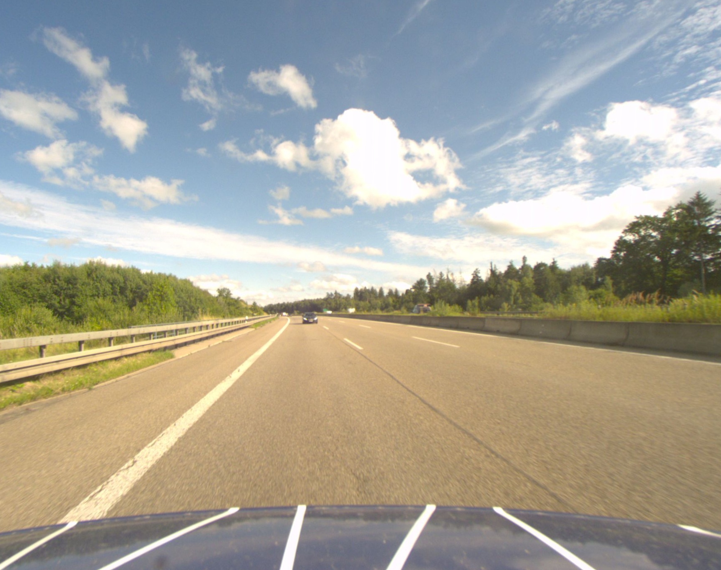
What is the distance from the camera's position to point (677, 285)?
82.8 m

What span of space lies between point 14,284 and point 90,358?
80.2 meters

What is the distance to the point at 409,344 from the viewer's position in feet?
55.7

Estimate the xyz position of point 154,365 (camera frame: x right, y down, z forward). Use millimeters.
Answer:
(-6288, 2426, 10574)

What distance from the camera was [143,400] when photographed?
6.75 m

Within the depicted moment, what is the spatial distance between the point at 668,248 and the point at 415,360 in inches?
3615

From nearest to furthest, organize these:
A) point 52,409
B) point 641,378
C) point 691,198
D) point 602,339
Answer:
point 52,409 → point 641,378 → point 602,339 → point 691,198

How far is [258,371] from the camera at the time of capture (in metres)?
10.1

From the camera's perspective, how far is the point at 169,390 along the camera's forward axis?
306 inches

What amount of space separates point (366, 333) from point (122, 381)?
1785 cm

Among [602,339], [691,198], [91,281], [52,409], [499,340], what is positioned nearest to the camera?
[52,409]

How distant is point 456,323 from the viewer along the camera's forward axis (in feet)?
91.3

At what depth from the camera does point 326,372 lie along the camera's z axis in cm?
1001

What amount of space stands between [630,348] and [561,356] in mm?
2909

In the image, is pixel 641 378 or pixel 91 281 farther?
pixel 91 281

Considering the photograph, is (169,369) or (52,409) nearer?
(52,409)

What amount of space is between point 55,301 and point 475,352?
77.8 meters

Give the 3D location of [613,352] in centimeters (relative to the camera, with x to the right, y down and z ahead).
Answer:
(764, 218, 1308)

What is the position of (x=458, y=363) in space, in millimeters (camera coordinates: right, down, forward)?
(2678, 2274, 11402)

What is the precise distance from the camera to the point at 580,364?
10804 millimetres

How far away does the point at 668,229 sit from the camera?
82.0 metres

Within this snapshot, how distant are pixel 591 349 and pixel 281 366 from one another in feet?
34.5

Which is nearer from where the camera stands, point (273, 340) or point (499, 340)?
point (499, 340)
